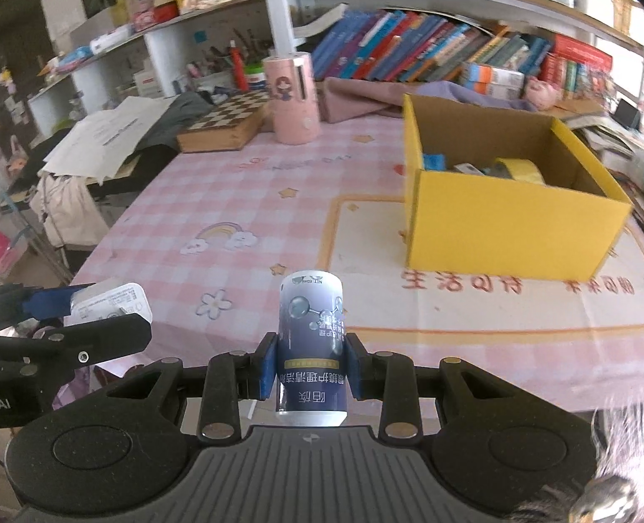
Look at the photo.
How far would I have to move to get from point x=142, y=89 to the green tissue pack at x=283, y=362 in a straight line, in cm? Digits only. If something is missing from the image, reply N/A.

N/A

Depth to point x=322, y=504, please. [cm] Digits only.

3.7

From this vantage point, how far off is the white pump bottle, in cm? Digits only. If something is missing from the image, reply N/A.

N/A

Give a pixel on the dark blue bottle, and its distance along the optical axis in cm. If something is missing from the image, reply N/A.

x=312, y=349, 12.2 cm

